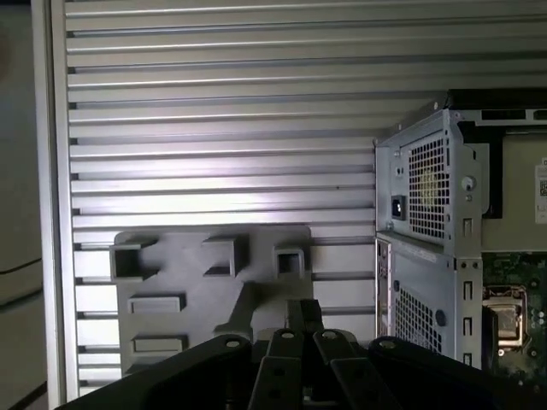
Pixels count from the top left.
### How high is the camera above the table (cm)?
37.3 cm.

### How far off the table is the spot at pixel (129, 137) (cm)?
0.0 cm.

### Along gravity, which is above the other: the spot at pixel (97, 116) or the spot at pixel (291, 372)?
The spot at pixel (291, 372).

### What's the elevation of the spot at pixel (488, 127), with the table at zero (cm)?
16.3 cm.

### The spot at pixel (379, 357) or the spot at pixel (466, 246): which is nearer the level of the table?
The spot at pixel (466, 246).

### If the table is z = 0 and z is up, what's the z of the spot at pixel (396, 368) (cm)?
27.4 cm.

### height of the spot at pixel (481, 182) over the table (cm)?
16.8 cm.

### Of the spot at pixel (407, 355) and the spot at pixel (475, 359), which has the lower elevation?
The spot at pixel (475, 359).

